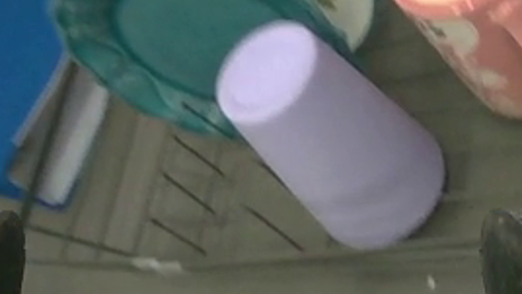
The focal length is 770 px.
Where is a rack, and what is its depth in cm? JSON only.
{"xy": [174, 199], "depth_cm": 61.2}
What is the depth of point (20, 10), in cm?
76.9
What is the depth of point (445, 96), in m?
0.506
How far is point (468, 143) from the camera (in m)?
0.481
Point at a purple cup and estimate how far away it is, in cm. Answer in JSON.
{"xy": [337, 141], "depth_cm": 38.7}
